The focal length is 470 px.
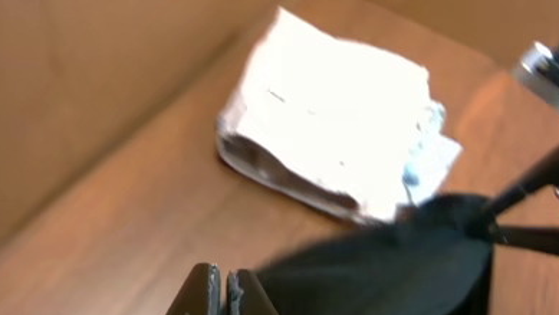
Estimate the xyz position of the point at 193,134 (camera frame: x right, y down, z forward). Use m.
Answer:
(-0.126, -0.034, 0.669)

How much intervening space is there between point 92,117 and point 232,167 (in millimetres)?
201

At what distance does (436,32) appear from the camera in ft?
3.10

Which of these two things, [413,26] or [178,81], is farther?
[413,26]

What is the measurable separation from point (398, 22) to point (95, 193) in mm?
673

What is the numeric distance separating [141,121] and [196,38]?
146 millimetres

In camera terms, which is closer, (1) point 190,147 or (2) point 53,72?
(2) point 53,72

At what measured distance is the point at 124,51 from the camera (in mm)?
516

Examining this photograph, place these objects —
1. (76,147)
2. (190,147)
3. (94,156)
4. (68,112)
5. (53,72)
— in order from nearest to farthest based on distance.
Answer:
(53,72) < (68,112) < (76,147) < (94,156) < (190,147)

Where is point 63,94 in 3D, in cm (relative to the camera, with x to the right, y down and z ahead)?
(-22.3, -6.5, 45.8)

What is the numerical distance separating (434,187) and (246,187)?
0.26 metres

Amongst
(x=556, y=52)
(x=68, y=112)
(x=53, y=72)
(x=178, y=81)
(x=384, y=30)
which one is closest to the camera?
(x=556, y=52)

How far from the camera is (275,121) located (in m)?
0.60

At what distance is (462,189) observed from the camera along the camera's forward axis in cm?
70.9

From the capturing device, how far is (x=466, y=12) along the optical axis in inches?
35.10

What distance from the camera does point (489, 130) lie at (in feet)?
2.62

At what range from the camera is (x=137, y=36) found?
0.52 m

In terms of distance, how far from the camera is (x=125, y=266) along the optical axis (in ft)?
1.75

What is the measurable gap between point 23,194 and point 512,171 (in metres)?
0.69

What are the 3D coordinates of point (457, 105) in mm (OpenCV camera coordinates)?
(297, -89, 822)

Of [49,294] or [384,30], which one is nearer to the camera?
[49,294]

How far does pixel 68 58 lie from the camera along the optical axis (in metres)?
0.43

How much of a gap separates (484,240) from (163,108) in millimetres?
483
